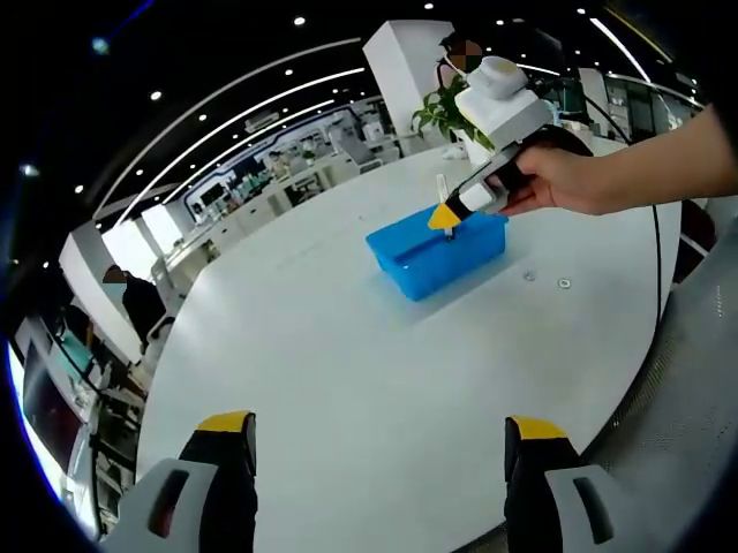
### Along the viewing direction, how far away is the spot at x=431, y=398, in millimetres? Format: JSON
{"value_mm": 198}

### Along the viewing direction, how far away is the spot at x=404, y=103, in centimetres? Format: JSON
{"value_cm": 237.2}

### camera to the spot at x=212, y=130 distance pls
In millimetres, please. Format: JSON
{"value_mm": 2701}

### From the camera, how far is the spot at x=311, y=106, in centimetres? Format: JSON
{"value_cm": 368.7}

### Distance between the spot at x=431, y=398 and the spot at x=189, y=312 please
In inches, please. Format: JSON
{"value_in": 29.9}

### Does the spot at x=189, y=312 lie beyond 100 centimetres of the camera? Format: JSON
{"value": false}

